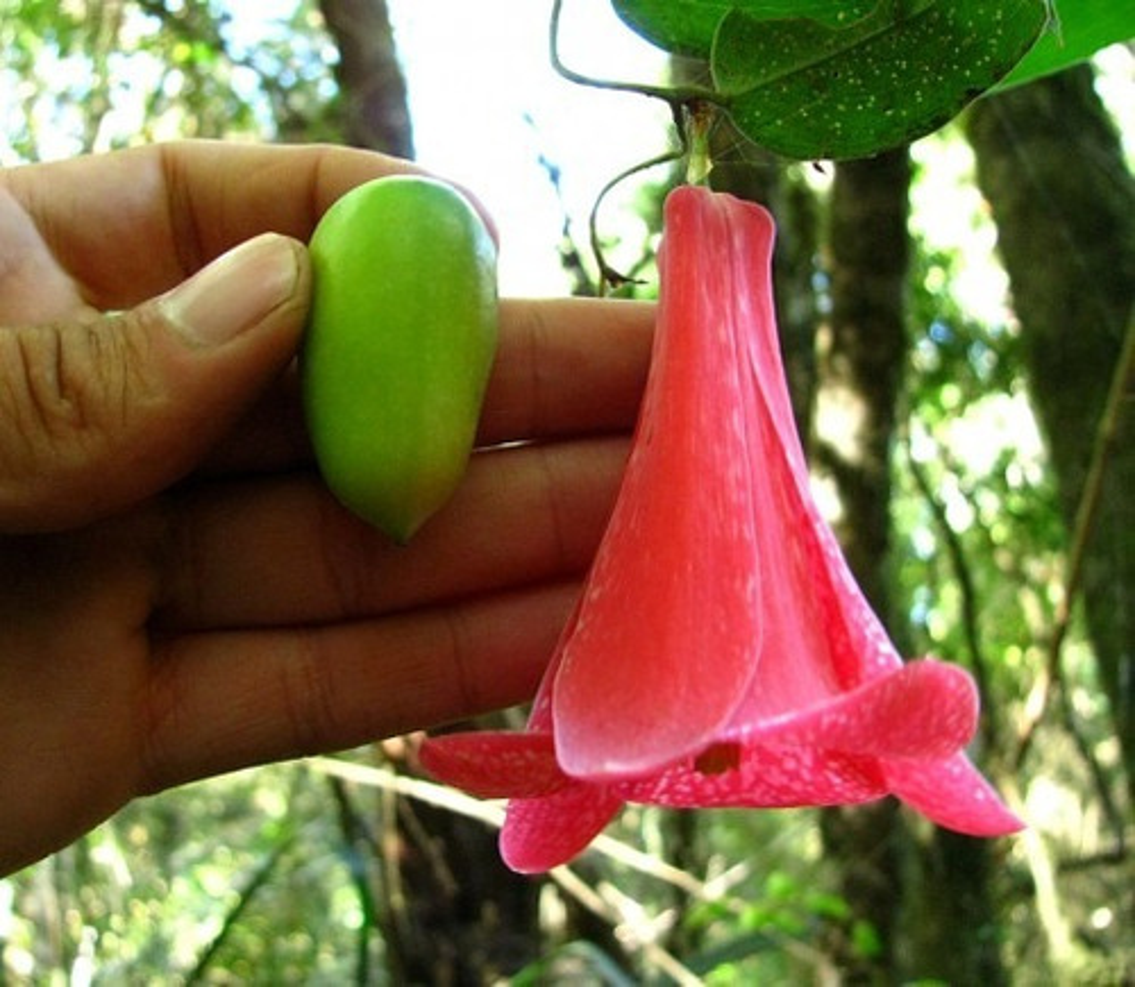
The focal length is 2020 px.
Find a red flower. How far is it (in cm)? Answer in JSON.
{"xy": [722, 609], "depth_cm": 24.7}
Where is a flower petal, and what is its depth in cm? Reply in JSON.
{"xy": [675, 520], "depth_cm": 25.5}
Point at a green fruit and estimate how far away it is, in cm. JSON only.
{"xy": [400, 348], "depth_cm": 28.1}
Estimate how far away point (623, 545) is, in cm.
25.7
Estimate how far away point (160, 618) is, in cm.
37.4
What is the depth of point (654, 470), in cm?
26.1
